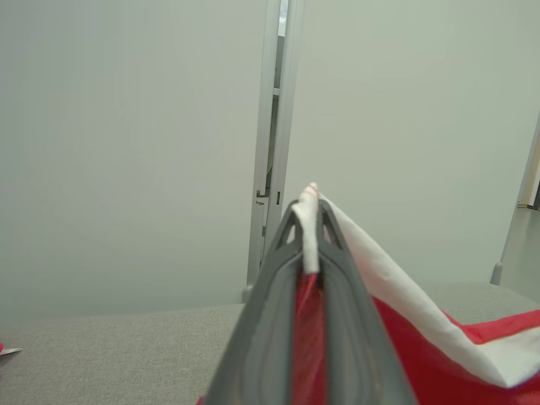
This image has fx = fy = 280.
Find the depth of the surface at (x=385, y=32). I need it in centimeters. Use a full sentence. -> The surface at (x=385, y=32) appears at a camera distance of 66 cm.
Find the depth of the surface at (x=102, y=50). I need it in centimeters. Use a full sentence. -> The surface at (x=102, y=50) appears at a camera distance of 55 cm.
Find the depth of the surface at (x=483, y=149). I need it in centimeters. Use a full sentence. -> The surface at (x=483, y=149) appears at a camera distance of 84 cm.
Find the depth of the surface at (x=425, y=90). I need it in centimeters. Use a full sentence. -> The surface at (x=425, y=90) appears at a camera distance of 73 cm.
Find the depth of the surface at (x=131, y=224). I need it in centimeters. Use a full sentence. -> The surface at (x=131, y=224) appears at a camera distance of 65 cm.
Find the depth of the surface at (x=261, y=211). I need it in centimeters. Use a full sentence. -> The surface at (x=261, y=211) appears at a camera distance of 72 cm.
